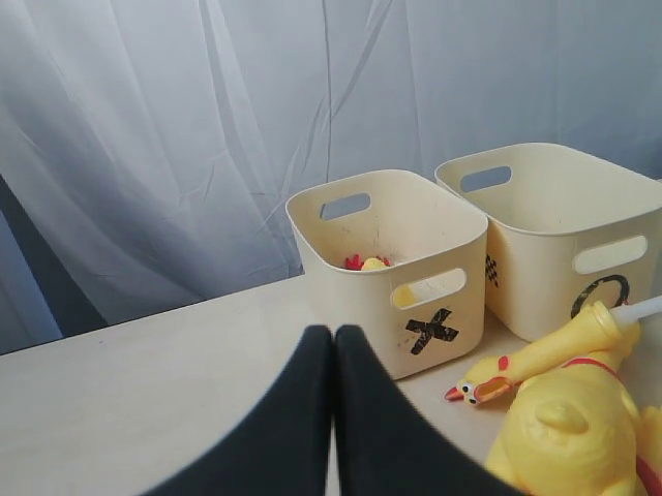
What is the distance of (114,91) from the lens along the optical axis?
74.3 centimetres

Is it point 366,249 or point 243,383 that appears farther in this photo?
point 366,249

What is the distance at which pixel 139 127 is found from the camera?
77.4 centimetres

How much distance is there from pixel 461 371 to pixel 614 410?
8.18 inches

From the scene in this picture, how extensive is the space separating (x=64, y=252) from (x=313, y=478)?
99.1cm

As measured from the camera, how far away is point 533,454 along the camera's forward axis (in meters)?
0.32

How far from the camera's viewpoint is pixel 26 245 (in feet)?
3.05

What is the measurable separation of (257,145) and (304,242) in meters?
0.32

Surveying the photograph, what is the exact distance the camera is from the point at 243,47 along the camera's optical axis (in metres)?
0.74

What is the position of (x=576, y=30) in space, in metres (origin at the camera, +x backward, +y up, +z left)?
(-0.824, 0.311, -0.396)

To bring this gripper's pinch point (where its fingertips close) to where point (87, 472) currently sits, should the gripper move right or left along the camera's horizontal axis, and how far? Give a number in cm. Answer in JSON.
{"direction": "left", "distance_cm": 23.2}

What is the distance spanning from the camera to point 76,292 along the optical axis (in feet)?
3.25

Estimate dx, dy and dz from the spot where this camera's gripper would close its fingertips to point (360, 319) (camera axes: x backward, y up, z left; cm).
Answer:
(-37.4, -6.1, -2.8)

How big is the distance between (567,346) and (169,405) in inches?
15.92

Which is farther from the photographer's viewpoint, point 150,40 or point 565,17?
point 565,17

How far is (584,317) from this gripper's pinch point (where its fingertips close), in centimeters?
38.8

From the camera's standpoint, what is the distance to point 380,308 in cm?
47.9

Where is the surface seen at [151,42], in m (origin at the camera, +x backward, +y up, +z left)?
(-0.717, 0.254, 0.249)

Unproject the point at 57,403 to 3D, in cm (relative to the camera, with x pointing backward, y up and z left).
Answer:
(-58.5, -20.4, 31.0)

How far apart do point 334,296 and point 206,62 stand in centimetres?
42.6

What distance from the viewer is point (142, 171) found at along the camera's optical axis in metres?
0.80

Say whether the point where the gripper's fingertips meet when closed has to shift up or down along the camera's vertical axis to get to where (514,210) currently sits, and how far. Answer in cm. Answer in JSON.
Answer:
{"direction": "up", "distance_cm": 5.2}

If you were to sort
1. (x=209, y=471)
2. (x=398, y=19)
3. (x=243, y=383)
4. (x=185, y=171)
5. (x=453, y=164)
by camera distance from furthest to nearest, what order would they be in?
1. (x=185, y=171)
2. (x=398, y=19)
3. (x=453, y=164)
4. (x=243, y=383)
5. (x=209, y=471)

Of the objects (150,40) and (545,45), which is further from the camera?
(545,45)

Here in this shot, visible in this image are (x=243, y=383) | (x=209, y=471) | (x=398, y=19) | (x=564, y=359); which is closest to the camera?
(x=209, y=471)

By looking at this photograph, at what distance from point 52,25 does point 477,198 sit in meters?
0.63

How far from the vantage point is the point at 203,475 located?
6.1cm
